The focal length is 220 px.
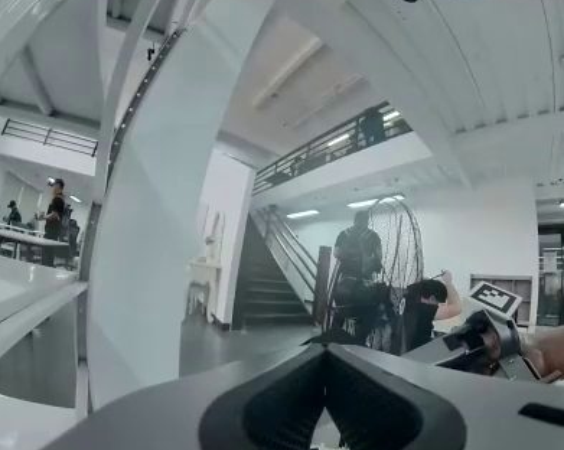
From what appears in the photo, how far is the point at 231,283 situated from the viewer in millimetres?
2628

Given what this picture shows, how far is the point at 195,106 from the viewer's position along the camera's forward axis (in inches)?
23.31

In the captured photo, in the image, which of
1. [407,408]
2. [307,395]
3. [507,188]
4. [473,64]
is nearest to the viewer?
[407,408]

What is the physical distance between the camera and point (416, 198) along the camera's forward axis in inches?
126.45

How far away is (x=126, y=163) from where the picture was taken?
476mm

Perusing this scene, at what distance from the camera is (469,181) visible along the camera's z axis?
248.3cm

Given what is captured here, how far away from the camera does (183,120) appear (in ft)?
1.872

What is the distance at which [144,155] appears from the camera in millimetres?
505

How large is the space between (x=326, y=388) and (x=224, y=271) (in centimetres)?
279.5

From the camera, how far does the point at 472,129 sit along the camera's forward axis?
185.2 cm

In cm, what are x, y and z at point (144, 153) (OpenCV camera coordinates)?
(-34.8, -18.0, 50.6)

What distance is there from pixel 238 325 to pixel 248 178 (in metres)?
1.950

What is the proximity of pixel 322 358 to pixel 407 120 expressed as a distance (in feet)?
7.771

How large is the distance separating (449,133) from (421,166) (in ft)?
2.004

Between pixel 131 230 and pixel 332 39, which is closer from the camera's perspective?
pixel 131 230

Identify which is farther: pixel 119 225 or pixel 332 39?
pixel 332 39

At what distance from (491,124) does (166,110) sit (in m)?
3.002

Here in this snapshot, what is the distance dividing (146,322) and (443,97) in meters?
2.719

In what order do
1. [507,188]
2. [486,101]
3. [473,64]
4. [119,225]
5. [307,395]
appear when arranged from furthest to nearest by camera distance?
[507,188] → [486,101] → [473,64] → [119,225] → [307,395]

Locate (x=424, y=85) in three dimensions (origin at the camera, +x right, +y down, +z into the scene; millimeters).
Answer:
(1303, -1369, 1597)

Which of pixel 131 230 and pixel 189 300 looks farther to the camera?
pixel 189 300

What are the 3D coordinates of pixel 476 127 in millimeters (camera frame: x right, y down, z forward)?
(2207, -1195, 1801)

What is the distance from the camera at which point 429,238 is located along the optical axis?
2.906 m
